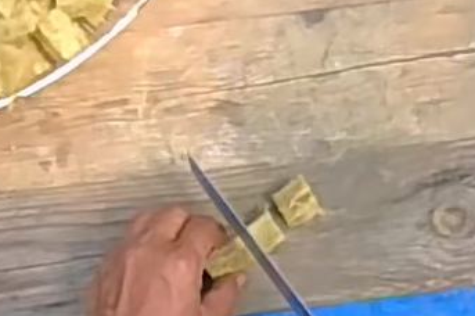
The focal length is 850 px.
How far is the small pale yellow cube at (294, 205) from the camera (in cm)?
52.9
